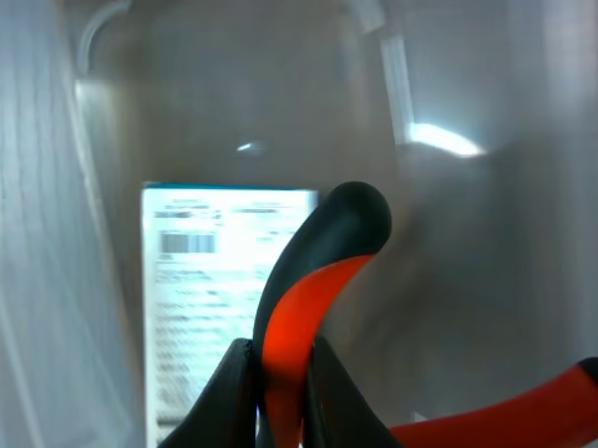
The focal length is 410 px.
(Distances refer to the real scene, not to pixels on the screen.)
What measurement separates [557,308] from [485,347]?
5.2cm

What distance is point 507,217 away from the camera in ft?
0.795

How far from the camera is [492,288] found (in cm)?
24.6

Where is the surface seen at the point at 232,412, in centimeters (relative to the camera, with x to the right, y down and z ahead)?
(-1.0, 2.9, 6.0)

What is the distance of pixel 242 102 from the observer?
20.3 cm

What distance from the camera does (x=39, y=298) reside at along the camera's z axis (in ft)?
0.637

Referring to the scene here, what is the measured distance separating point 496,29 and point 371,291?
0.160 m

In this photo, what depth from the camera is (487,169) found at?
236 mm

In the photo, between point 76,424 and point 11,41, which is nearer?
point 11,41

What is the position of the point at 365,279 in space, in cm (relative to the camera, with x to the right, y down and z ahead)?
(3.7, 3.1, 22.8)

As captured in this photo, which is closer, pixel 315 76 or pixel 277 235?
pixel 277 235

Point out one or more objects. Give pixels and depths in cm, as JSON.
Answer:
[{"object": "red-and-black handles", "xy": [305, 286], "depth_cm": 7.5}, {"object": "white-and-blue box", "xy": [199, 286], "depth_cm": 17.7}]

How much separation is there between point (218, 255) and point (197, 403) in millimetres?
117

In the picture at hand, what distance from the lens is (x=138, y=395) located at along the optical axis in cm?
21.1

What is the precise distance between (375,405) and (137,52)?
0.759 ft

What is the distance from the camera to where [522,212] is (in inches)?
9.61

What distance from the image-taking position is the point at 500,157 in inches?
9.32
